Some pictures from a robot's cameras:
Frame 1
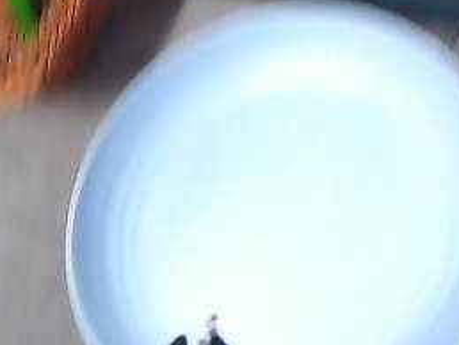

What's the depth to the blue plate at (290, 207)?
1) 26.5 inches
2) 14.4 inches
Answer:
2) 14.4 inches
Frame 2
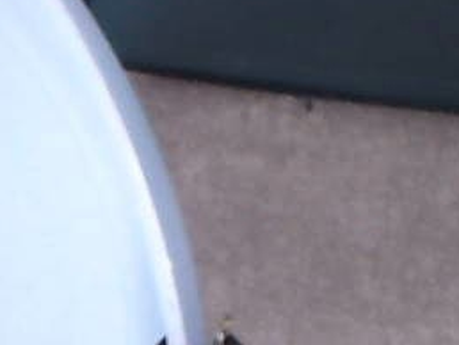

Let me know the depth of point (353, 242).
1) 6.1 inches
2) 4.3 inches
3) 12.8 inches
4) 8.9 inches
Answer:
3) 12.8 inches
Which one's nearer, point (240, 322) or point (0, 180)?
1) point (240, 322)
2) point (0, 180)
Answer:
2) point (0, 180)
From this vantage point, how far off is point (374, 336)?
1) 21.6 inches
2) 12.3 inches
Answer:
2) 12.3 inches
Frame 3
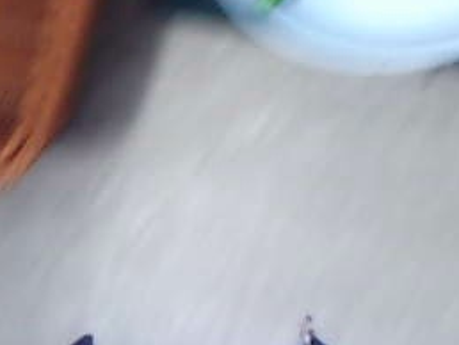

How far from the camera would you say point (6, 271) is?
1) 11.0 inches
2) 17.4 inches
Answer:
2) 17.4 inches
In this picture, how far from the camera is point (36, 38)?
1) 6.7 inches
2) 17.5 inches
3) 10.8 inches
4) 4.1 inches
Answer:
2) 17.5 inches
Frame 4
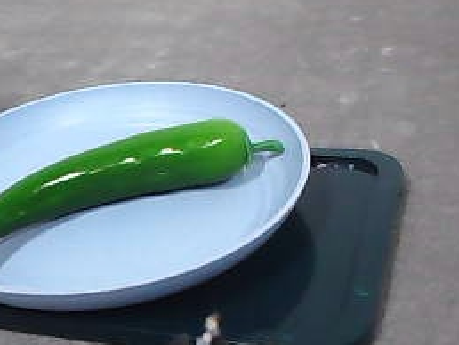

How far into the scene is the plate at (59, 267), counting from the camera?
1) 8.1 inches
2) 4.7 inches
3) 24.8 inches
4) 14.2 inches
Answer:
4) 14.2 inches
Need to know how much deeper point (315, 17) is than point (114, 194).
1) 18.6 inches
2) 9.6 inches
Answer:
2) 9.6 inches
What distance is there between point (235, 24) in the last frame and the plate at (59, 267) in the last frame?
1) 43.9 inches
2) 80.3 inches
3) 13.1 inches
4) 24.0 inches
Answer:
3) 13.1 inches
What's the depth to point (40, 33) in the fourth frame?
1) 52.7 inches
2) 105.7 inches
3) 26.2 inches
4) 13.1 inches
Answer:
3) 26.2 inches
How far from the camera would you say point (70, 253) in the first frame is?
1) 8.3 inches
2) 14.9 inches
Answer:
2) 14.9 inches
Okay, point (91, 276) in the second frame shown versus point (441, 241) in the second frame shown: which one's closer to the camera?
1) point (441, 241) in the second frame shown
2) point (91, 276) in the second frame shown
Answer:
2) point (91, 276) in the second frame shown
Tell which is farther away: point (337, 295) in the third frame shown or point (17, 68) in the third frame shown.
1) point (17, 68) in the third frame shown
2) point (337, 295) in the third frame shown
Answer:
1) point (17, 68) in the third frame shown
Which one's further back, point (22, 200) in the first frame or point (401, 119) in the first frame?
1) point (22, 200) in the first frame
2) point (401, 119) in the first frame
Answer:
1) point (22, 200) in the first frame
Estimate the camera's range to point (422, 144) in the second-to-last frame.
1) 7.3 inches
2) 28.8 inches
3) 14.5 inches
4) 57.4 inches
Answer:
3) 14.5 inches
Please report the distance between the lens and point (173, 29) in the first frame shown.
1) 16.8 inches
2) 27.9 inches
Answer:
1) 16.8 inches
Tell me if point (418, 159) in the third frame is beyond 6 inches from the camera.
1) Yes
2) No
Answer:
1) Yes
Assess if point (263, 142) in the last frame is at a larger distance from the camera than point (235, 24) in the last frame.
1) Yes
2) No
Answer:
2) No
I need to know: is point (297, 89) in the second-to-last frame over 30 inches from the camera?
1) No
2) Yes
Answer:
1) No
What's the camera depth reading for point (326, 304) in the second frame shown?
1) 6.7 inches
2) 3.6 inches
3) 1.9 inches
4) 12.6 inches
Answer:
4) 12.6 inches
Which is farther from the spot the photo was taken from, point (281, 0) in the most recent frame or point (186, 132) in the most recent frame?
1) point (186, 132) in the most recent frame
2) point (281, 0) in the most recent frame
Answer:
2) point (281, 0) in the most recent frame
